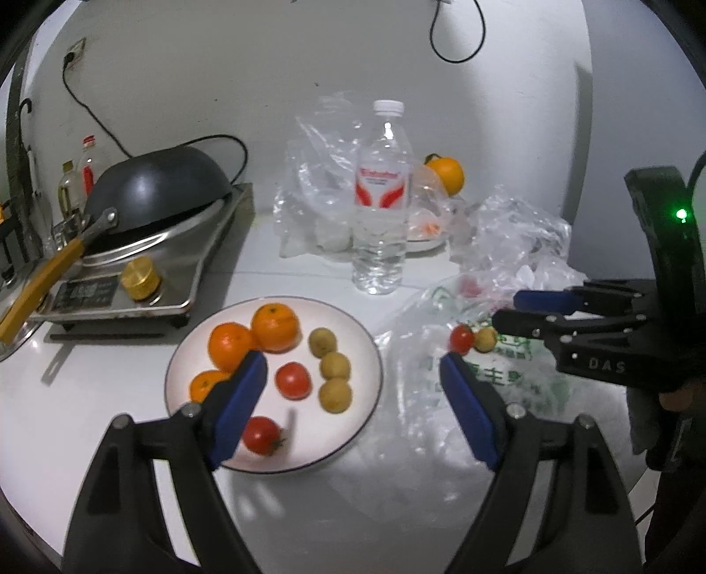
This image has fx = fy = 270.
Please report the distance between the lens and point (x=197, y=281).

Roughly 22.5 centimetres from the viewpoint.

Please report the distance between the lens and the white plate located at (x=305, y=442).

Roughly 16.4 centimetres from the viewpoint.

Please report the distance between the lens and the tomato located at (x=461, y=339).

Roughly 23.8 centimetres from the viewpoint.

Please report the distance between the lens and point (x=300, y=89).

Roughly 46.6 centimetres from the viewpoint.

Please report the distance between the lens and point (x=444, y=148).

Roughly 58.0 centimetres from the viewpoint.

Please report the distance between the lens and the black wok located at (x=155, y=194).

Roughly 29.1 centimetres from the viewpoint.

